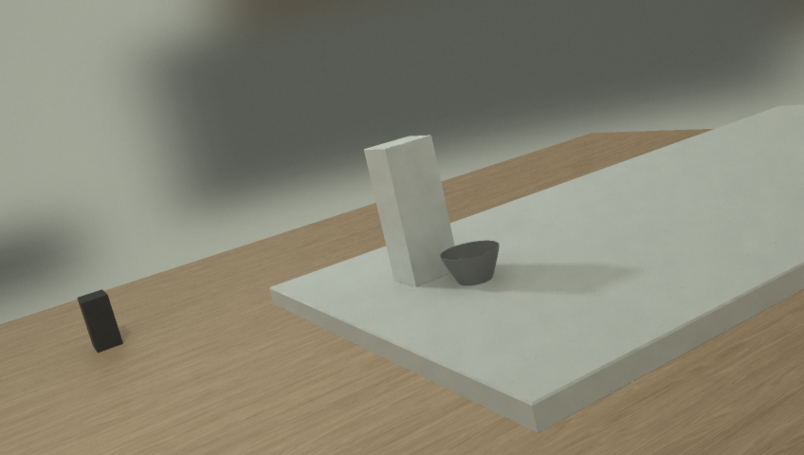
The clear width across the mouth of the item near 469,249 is 3.0 inches.
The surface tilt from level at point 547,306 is 0°.
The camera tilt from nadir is 78°.
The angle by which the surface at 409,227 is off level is 90°.
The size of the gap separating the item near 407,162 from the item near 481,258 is 0.9 inches.
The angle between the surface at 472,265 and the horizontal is 69°.
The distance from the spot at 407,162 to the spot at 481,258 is 6.5 inches.
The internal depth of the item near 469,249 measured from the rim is 1.5 inches.
